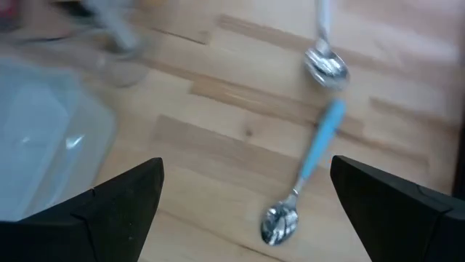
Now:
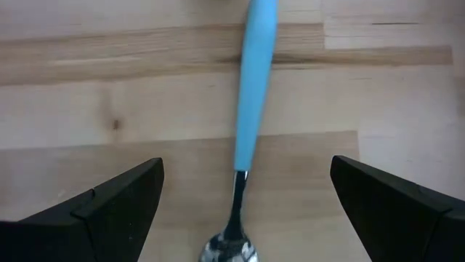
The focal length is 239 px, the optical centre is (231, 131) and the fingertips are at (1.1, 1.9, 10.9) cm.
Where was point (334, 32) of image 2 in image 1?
[369, 128]
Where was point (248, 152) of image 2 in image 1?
[308, 170]
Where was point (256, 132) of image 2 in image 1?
[316, 163]
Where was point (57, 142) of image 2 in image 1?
[218, 131]
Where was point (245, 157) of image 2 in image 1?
[307, 172]
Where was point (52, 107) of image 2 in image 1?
[221, 114]
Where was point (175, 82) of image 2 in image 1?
[282, 124]
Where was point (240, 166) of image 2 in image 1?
[304, 175]
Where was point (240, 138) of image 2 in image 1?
[307, 162]
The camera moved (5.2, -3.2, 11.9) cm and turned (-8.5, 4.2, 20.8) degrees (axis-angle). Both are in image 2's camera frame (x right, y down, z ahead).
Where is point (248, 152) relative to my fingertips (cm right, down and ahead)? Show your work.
Match in image 1: (308, 170)
Lens distortion: small
With the camera's turn undone = (308, 170) rotated by (8.5, -4.2, -20.8) degrees = (291, 109)
Disparity in x = 291 - 248 = 43 px
Pixels from centre = 291 - 231 = 60 px
Depth = (focal length * move right - pixels from centre * move ahead) / disparity = (239 * 5.2 - 60 * 11.9) / 43 = (1242.8 - 714) / 43 = 528.8 / 43 = 12.3 cm
Right of the camera = (x - centre x) * depth / focal length = (248 - 231) * 12.3 / 239 = 0.9 cm
Down from the camera = (y - centre y) * depth / focal length = (152 - 131) * 12.3 / 239 = 1.1 cm
From the fingertips = (right, down, depth) - fingertips = (0.9, 1.1, 12.3) - (1.1, 1.9, 10.9) = (-0.2, -0.8, 1.4) cm
Between the fingers? maybe
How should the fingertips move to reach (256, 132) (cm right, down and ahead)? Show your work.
Match in image 1: (316, 163)
Lens distortion: small
With the camera's turn undone = (316, 163) rotated by (8.5, -4.2, -20.8) degrees = (296, 99)
Disparity in x = 296 - 256 = 40 px
Pixels from centre = 296 - 231 = 65 px
Depth = (focal length * move right - pixels from centre * move ahead) / disparity = (239 * 5.2 - 65 * 11.9) / 40 = (1242.8 - 773.5) / 40 = 469.3 / 40 = 11.7 cm
Right of the camera = (x - centre x) * depth / focal length = (256 - 231) * 11.7 / 239 = 1.2 cm
Down from the camera = (y - centre y) * depth / focal length = (132 - 131) * 11.7 / 239 = 0.0 cm
From the fingertips = (right, down, depth) - fingertips = (1.2, 0.0, 11.7) - (1.1, 1.9, 10.9) = (0.1, -1.9, 0.8) cm
Between the fingers? maybe
